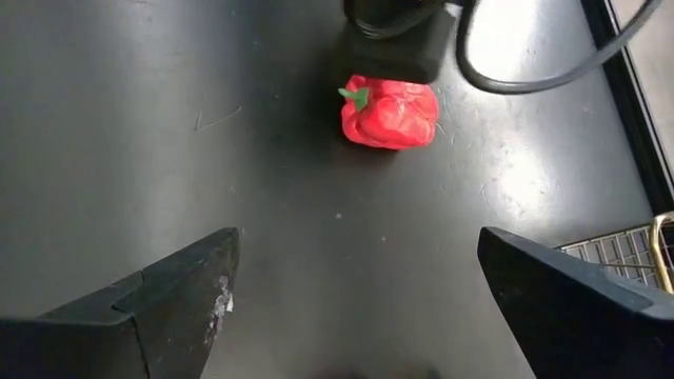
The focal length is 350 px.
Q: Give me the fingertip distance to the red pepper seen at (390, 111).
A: 163 mm
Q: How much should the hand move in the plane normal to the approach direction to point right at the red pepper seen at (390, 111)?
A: right: 26 mm, then up: 21 mm
